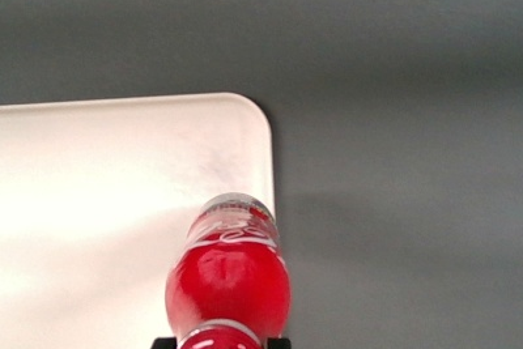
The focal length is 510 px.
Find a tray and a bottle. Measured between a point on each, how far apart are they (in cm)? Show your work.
Tray: pixel (3, 242), depth ≈ 41.3 cm
Bottle: pixel (228, 288), depth ≈ 17.3 cm
Difference in the image plane ≈ 19.4 cm
Depth difference = 41.3 - 17.3 = 24.0 cm
Straight-line distance = √(difference in the image plane² + depth difference²) = √(19.4² + 24.0²) = 30.9 cm
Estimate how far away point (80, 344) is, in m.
0.42
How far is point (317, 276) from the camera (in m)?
0.42
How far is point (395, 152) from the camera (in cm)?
40.3
